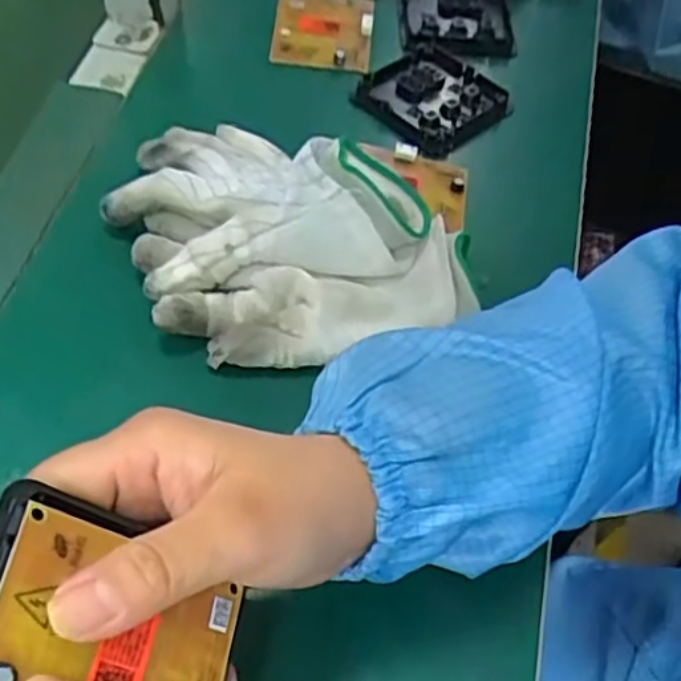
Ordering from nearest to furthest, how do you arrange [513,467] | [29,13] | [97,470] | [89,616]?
1. [89,616]
2. [97,470]
3. [513,467]
4. [29,13]

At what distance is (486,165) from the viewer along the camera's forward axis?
0.529 metres

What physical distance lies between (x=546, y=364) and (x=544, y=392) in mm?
11

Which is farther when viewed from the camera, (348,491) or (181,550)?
(348,491)

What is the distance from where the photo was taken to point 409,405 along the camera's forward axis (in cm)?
27.7

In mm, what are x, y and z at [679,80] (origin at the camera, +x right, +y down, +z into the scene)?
(418, -310, 1053)

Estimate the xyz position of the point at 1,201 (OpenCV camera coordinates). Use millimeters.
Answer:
(-196, -77, 467)

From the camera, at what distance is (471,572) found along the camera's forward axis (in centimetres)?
32.1

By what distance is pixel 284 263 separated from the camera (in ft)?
1.358

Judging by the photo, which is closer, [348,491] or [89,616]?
[89,616]

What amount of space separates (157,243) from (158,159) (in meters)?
0.076

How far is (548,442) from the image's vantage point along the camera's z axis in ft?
0.951

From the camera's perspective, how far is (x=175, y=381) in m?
0.397

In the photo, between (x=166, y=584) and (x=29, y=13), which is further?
(x=29, y=13)

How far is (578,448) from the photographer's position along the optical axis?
290 millimetres

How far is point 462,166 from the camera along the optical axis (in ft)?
1.675

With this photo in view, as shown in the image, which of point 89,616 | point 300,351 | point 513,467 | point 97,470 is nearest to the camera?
point 89,616

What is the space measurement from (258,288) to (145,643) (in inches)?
9.04

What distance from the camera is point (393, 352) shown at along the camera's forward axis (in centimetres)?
30.3

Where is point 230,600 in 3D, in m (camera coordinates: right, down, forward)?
(-0.034, 0.081, 0.229)

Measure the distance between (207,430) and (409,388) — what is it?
0.082 m

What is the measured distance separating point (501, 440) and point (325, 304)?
5.73 inches

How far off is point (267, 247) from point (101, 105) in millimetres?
200
